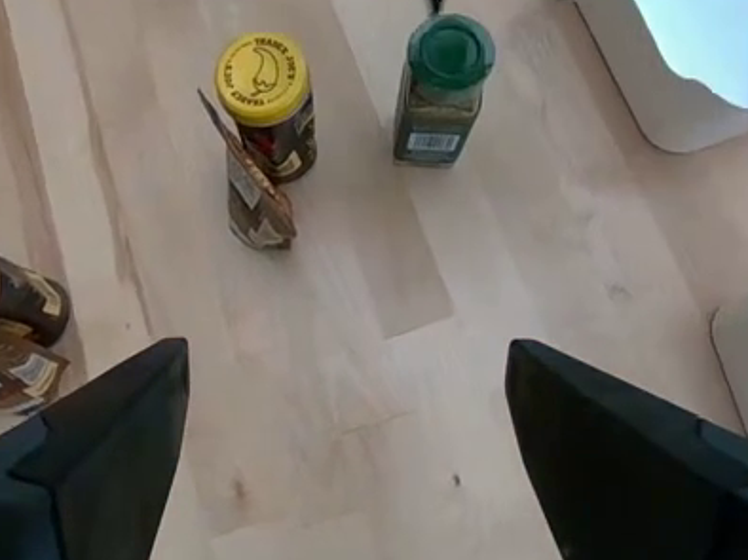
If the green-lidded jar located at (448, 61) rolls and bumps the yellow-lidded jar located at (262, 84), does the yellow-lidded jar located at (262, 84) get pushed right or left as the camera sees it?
Left.
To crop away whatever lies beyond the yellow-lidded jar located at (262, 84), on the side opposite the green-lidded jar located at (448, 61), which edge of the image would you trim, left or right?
Left.
